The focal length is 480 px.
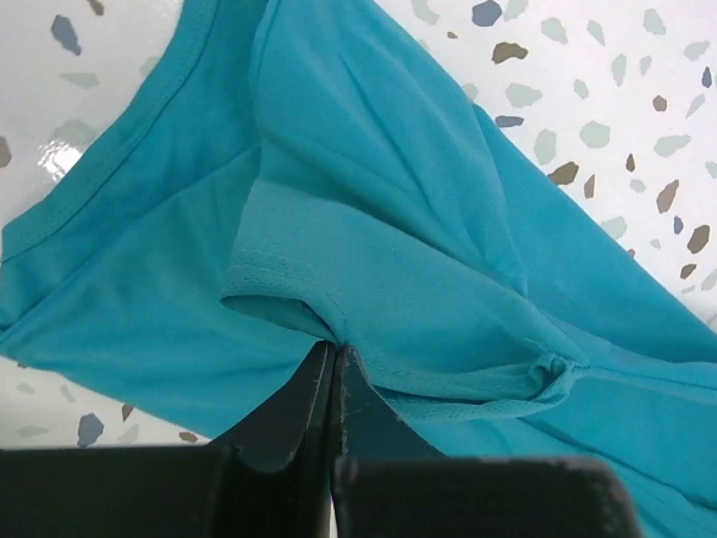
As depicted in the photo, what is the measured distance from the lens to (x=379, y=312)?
0.686ft

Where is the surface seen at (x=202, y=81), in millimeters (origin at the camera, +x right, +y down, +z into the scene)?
(-72, -86, 219)

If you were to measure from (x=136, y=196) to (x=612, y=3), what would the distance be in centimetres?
26.1

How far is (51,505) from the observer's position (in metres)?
0.031

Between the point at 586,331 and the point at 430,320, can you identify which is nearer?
the point at 430,320

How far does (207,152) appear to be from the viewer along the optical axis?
0.228 metres

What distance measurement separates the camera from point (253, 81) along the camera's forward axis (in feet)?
0.672

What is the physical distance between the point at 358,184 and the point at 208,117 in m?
0.078

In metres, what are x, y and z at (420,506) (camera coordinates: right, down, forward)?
(0.004, 0.016, 0.031)

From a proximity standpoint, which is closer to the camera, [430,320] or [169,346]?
[430,320]

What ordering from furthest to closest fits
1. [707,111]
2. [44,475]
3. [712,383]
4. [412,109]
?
[712,383]
[707,111]
[412,109]
[44,475]

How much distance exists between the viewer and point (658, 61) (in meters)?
0.261

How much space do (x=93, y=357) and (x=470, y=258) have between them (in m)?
0.195

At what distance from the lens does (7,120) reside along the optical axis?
8.20 inches

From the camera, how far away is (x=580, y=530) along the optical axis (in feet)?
0.098

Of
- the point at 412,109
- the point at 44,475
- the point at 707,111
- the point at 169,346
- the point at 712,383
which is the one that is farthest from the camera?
the point at 712,383

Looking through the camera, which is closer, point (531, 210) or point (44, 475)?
point (44, 475)

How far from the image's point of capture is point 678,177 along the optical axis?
11.12 inches

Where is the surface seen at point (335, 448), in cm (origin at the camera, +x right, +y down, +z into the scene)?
(-0.4, 2.8, 7.4)

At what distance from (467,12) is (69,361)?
0.262 m

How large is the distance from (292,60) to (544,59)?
0.440 feet

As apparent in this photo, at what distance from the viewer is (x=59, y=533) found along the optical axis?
3.0 cm

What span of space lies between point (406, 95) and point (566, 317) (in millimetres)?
164
